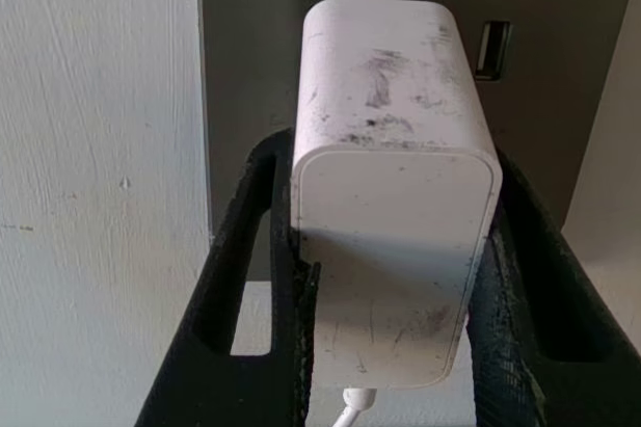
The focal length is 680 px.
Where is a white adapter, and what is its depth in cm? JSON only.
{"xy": [395, 162], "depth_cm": 9.4}
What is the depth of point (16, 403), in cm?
19.7
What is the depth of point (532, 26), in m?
0.136
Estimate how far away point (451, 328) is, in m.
0.114
